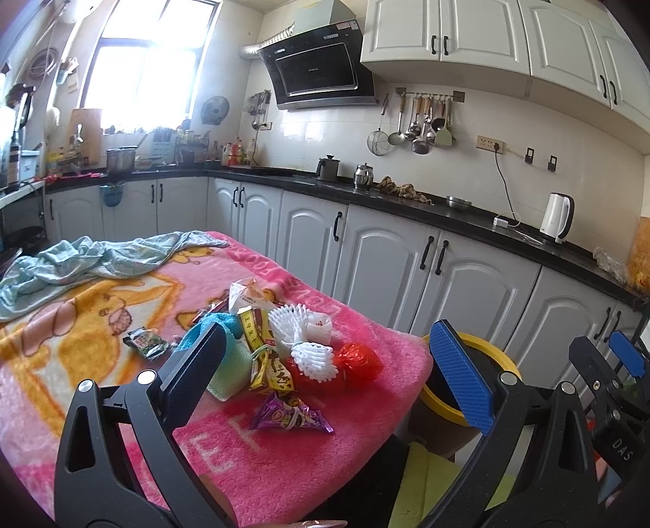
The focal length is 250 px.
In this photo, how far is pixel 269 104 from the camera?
194.6cm

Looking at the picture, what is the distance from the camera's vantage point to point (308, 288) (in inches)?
21.93

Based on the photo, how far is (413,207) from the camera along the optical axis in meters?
0.843

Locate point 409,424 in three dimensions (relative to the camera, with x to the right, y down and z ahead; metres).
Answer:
(0.176, 0.347, 0.417)

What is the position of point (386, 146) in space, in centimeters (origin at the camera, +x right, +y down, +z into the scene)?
(37.6, -68.7, 139.5)

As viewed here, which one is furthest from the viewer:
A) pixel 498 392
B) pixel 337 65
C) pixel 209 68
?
pixel 209 68

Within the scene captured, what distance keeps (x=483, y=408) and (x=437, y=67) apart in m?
1.418

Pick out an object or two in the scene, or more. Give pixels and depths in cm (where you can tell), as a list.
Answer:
- pink blanket (284, 467): 18.0 cm
- purple packet (291, 416): 22.5 cm
- light blue cloth (81, 260)
- white kettle (559, 217)
- dark packet (145, 342): 27.8 cm
- red crinkled wrapper (358, 360): 28.2 cm

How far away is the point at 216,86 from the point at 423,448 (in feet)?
9.163

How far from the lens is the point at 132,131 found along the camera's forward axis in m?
1.401

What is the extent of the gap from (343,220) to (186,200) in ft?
4.076

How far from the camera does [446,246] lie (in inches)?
31.50

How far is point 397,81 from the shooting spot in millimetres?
1237

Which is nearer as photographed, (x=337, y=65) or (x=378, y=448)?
(x=378, y=448)

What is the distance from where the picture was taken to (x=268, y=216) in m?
1.347

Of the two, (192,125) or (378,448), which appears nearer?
(378,448)

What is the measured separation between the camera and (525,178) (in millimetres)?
949

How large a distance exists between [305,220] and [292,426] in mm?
1031
